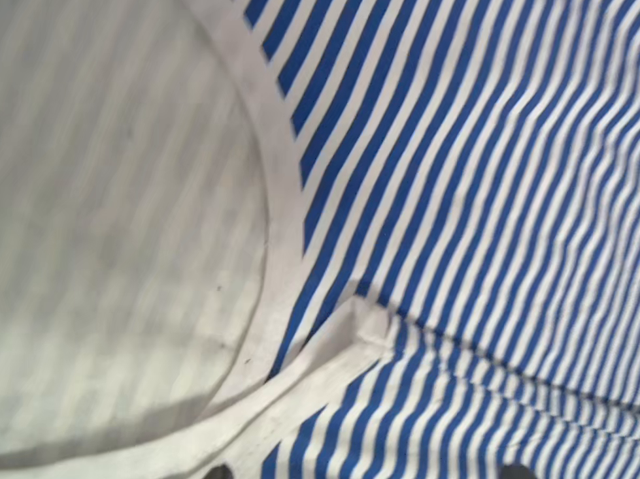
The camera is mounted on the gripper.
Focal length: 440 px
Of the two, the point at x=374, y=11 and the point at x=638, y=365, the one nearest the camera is the point at x=374, y=11.
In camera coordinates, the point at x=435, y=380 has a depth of 6.4 inches.
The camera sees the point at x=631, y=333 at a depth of 7.3 inches.
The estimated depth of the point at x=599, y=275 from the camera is 7.1 inches.
